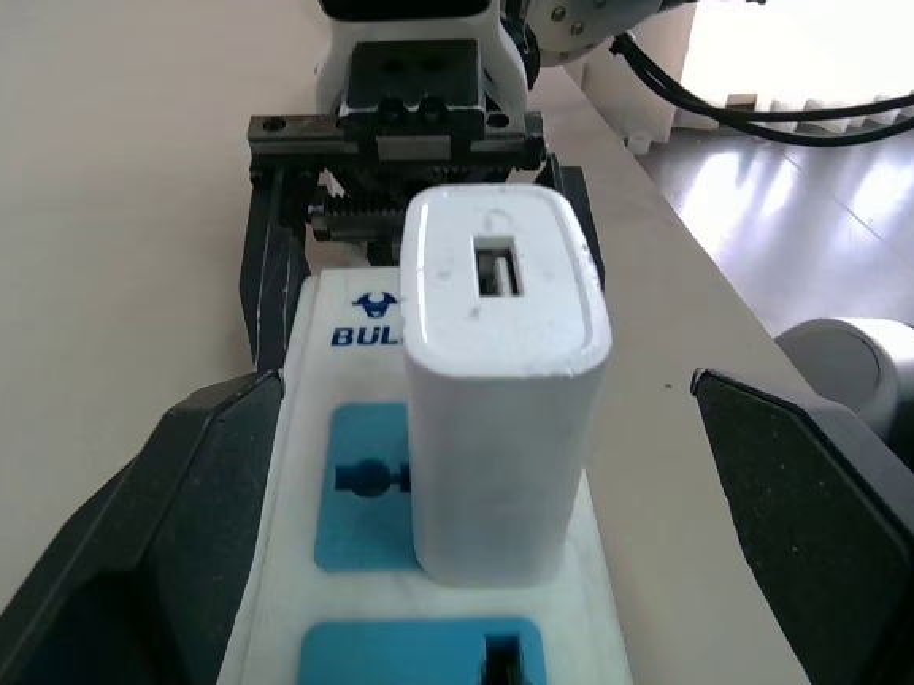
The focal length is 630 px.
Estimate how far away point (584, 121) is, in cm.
30.1
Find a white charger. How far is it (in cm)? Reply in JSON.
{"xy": [508, 333], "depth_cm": 7.7}
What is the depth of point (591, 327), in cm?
7.7
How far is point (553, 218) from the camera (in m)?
0.093
